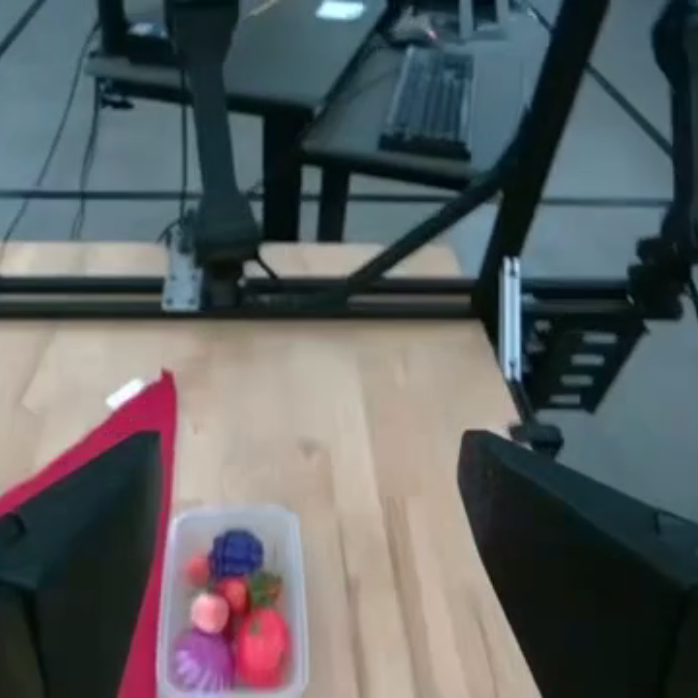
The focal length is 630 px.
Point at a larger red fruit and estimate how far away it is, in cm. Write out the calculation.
Position in the image: (264, 640)
Edge pixels: (235, 648), (287, 648)
Apparent span = 287 - 235 = 52 px
Actual span ≈ 4.3 cm
Depth = focal length · actual span / apparent span = 630 · 4.3 / 52 = 52.1 cm
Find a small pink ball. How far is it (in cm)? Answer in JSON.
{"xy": [208, 609], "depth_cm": 52.0}
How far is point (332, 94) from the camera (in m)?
1.15
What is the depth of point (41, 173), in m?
2.89
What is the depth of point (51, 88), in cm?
359.9
